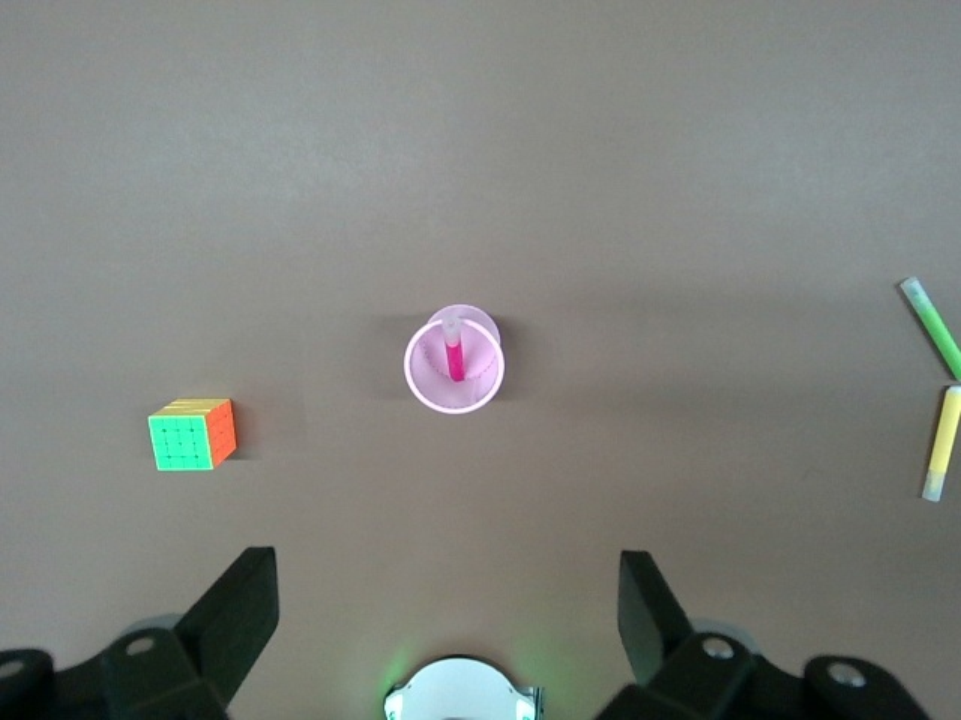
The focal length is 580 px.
How big a vertical shift, in the gripper frame, aims the gripper at the pink marker seen at 452,323?
A. 6.9 cm down
B. 6.9 cm up
Answer: B
How much further along its pointing direction must the tool tip go to reach the level of the pink marker seen at 452,323?
A. 6.4 cm
B. 11.3 cm
C. 19.8 cm
D. 34.7 cm
Answer: D
